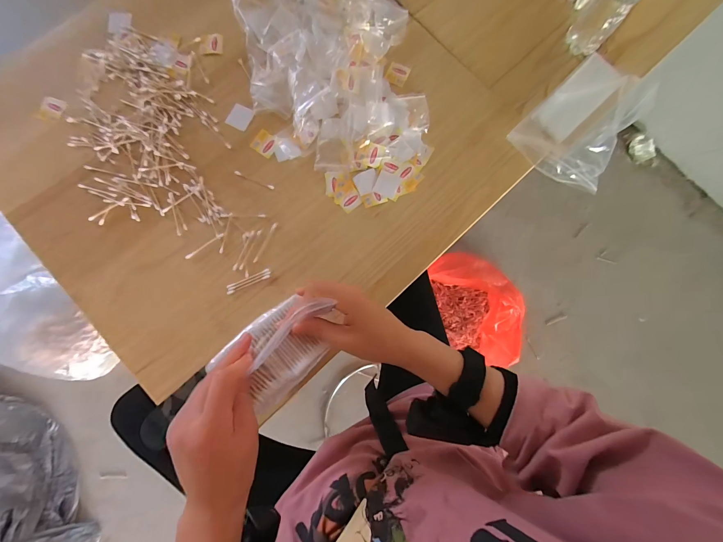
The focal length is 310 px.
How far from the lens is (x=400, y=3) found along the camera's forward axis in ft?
2.019

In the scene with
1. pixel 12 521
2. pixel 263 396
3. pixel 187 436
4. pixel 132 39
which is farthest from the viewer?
pixel 12 521

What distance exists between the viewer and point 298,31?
54.2 centimetres

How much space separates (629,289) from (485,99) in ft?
3.315

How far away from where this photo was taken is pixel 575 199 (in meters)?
1.160

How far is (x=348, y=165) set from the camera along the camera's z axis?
0.553 meters

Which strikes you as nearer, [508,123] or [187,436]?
[187,436]

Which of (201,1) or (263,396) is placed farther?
(201,1)

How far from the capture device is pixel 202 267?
20.02 inches

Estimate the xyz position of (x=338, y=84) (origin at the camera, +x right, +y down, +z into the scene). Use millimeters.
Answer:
(-39, -315, 528)

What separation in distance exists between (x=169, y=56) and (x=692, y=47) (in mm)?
1608

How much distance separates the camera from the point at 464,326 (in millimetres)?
948

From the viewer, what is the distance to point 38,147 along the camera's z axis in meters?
0.522

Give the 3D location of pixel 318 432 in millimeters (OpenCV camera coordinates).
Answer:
(-139, 518, 1005)

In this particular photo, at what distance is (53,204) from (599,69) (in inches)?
40.01

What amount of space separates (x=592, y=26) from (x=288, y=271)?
0.718m

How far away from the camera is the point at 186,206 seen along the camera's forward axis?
52.8cm

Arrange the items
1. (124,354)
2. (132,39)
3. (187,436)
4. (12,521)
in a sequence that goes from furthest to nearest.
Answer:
(12,521), (132,39), (124,354), (187,436)

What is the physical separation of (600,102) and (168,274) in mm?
846

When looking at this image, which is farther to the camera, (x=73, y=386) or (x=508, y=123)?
(x=73, y=386)

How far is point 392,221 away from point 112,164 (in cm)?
48.6

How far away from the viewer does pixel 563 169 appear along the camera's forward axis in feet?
1.963

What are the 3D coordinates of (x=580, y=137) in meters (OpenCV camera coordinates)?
(0.423, -0.257, 0.603)
